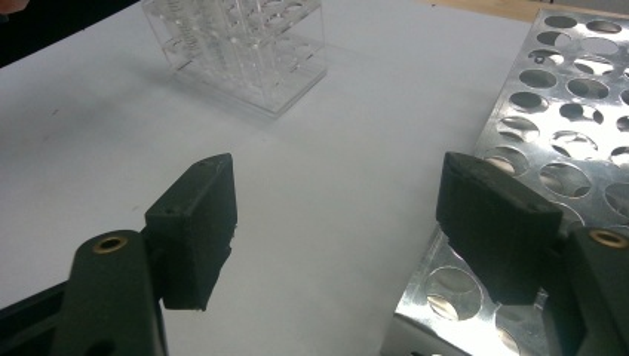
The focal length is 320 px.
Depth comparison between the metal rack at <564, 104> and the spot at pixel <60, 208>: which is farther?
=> the spot at pixel <60, 208>
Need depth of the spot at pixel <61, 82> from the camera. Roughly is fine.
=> ~37 cm
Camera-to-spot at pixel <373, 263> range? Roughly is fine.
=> ~20 cm
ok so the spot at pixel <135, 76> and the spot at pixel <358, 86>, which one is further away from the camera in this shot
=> the spot at pixel <135, 76>
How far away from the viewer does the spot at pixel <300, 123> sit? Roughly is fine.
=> ~28 cm
